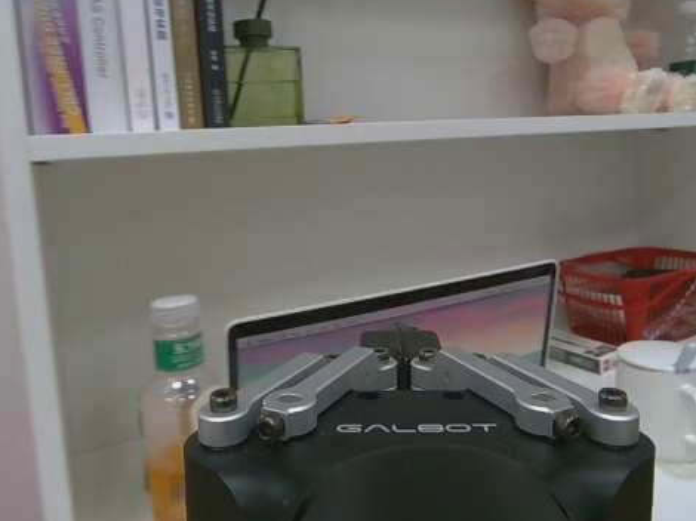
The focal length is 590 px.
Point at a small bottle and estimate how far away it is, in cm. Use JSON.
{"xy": [265, 98], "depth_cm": 61.1}
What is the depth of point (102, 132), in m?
0.488
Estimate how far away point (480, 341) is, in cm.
49.7
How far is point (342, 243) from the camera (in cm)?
80.2
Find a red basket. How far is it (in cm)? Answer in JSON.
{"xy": [613, 308], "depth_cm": 85.4}
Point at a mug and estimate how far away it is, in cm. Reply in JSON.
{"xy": [667, 390], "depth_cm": 55.7}
